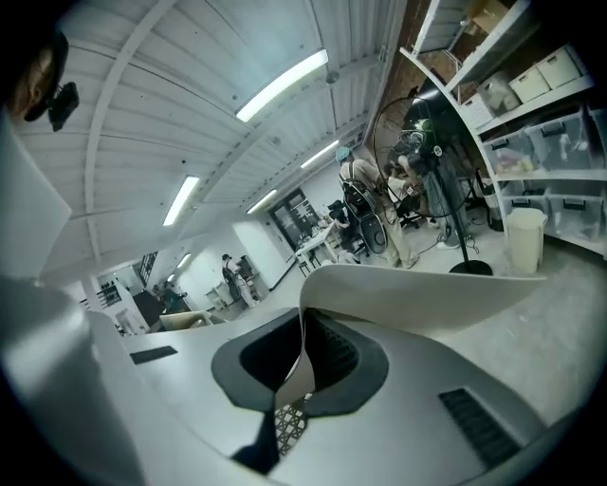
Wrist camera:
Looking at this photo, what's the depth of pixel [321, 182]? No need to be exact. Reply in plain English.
From the viewpoint of this photo, pixel [321, 182] is 16 ft away.
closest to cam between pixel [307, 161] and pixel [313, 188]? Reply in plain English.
Comparing pixel [307, 161] with pixel [313, 188], the nearer to the camera is pixel [307, 161].
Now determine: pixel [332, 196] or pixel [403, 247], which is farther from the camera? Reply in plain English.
Of the two, pixel [332, 196] and pixel [403, 247], the farther is pixel [332, 196].
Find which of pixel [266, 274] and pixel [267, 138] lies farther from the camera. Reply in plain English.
Of the pair pixel [266, 274] and pixel [267, 138], the one farther out is pixel [266, 274].
